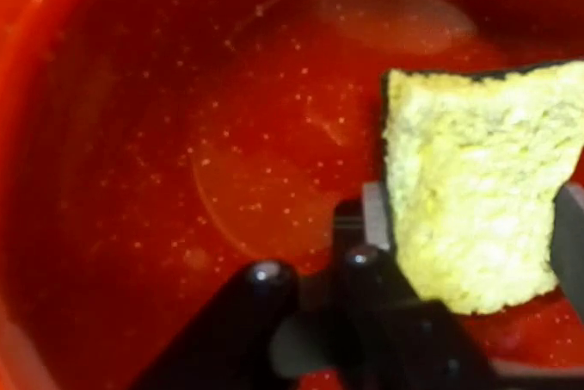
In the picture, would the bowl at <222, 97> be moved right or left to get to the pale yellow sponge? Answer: right
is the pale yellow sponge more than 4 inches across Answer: no
